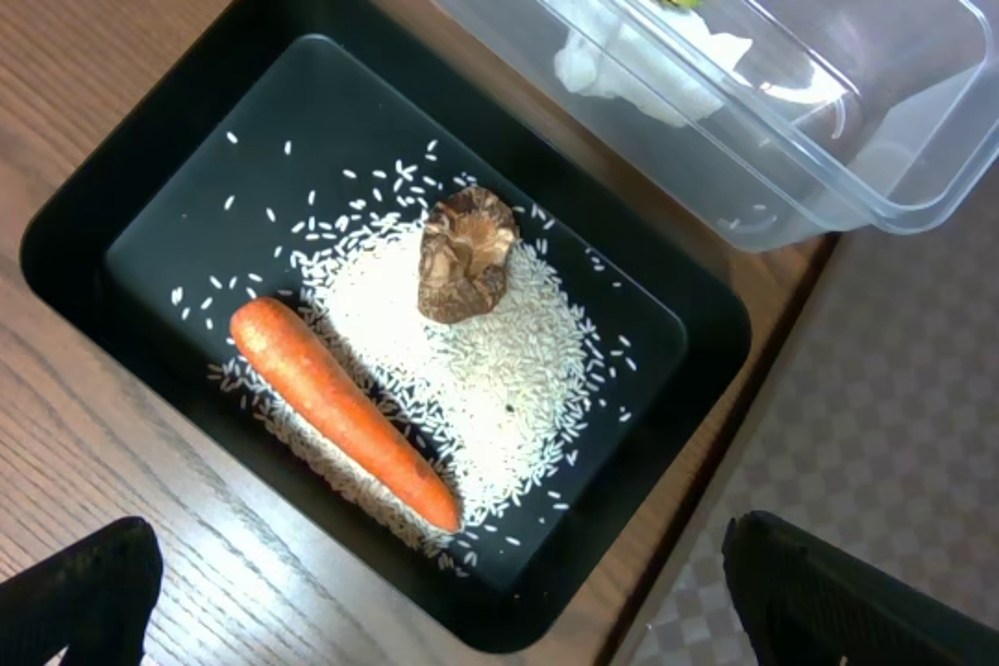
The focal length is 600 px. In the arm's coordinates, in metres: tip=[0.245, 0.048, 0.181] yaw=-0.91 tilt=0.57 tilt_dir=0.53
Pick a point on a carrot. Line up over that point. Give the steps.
Carrot: at (282, 348)
Going straight down, the gripper lands at: (410, 451)
Gap right in the picture: about -0.055 m
Gap up in the picture: about 0.044 m
Picture right, in the arm's axes = (cos(yaw), sin(yaw)) = (cos(-0.91), sin(-0.91)) = (0.614, -0.790)
Picture up, in the arm's axes = (-sin(yaw), cos(yaw)) = (0.790, 0.614)
Move = gap right * picture right + gap up * picture up = -0.055 * (0.614, -0.790) + 0.044 * (0.790, 0.614) = (0.001, 0.070) m
New position = tip + move = (0.245, 0.048) + (0.001, 0.070) = (0.246, 0.118) m
Length of the move = sqrt(0.001^2 + 0.070^2) = 0.070 m
Lined up before moving (within 0.02 m)? 0.070 >= 0.02, so no
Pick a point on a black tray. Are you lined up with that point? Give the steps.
Black tray: at (134, 234)
Going straight down, the gripper lands at: (410, 451)
Gap right in the picture: about -0.131 m
Gap up in the picture: about 0.100 m
Picture right, in the arm's axes = (cos(yaw), sin(yaw)) = (cos(-0.91), sin(-0.91)) = (0.614, -0.790)
Picture up, in the arm's axes = (-sin(yaw), cos(yaw)) = (0.790, 0.614)
Move = gap right * picture right + gap up * picture up = -0.131 * (0.614, -0.790) + 0.100 * (0.790, 0.614) = (-0.001, 0.165) m
New position = tip + move = (0.245, 0.048) + (-0.001, 0.165) = (0.244, 0.213) m
Length of the move = sqrt((-0.001)^2 + 0.165^2) = 0.165 m
Lined up (within 0.02 m)? 0.165 >= 0.02, so no
